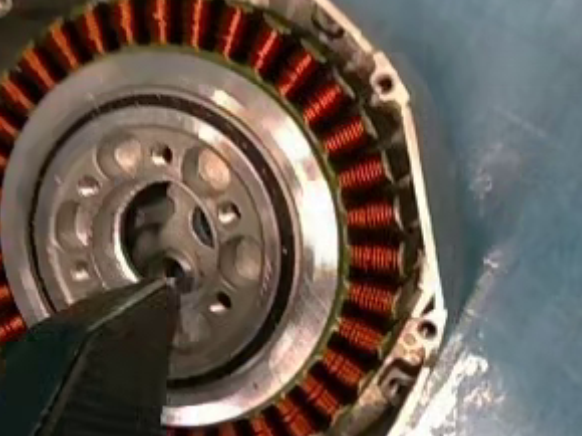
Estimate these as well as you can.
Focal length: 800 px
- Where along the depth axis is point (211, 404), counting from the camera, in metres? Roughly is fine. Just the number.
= 0.13
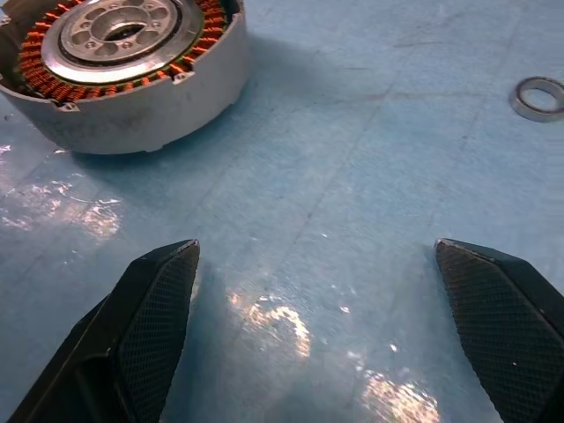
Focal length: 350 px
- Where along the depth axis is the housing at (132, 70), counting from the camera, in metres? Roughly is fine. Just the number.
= 0.12
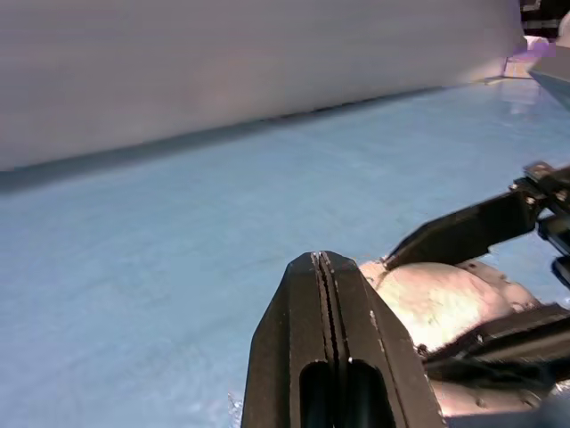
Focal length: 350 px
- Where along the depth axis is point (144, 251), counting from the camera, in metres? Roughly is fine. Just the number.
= 0.29
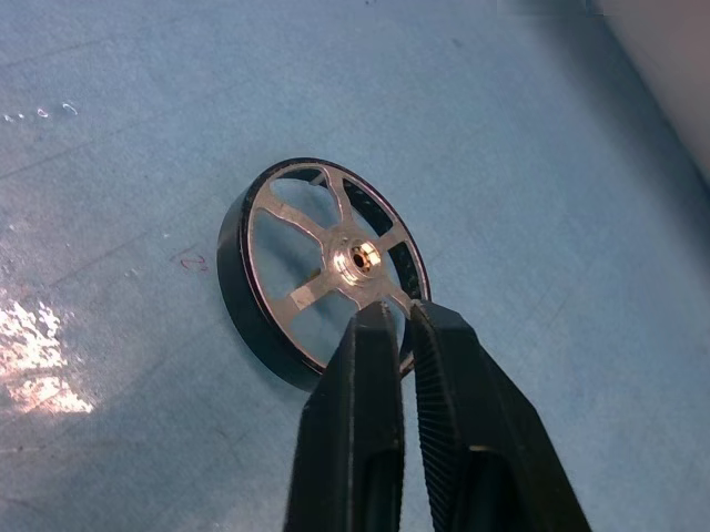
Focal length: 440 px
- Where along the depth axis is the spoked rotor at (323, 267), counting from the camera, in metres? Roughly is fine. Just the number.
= 0.14
